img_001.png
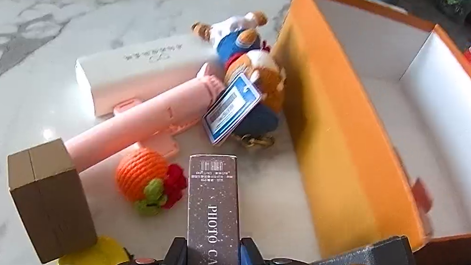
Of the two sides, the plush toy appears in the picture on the left.
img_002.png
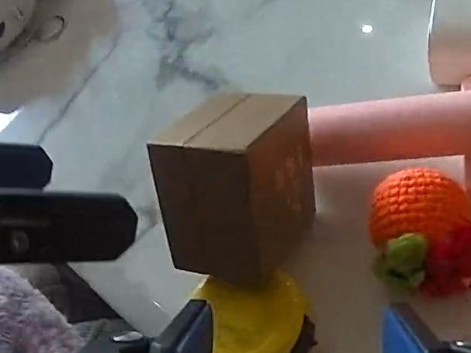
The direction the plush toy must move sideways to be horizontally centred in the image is left.
